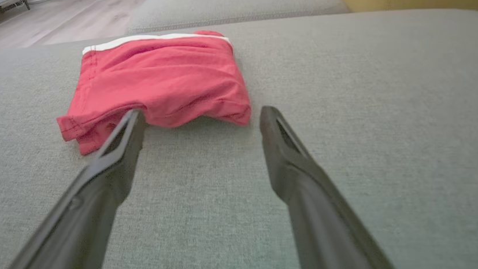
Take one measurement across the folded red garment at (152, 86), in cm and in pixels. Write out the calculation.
Real size ≈ 16.0 cm
Endpoints: (71, 102), (239, 70)
Size in pixels = √((239 - 71)² + (102 - 70)²) = 171 px
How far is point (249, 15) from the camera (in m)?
0.648
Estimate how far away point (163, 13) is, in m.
0.708
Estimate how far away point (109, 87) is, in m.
0.250
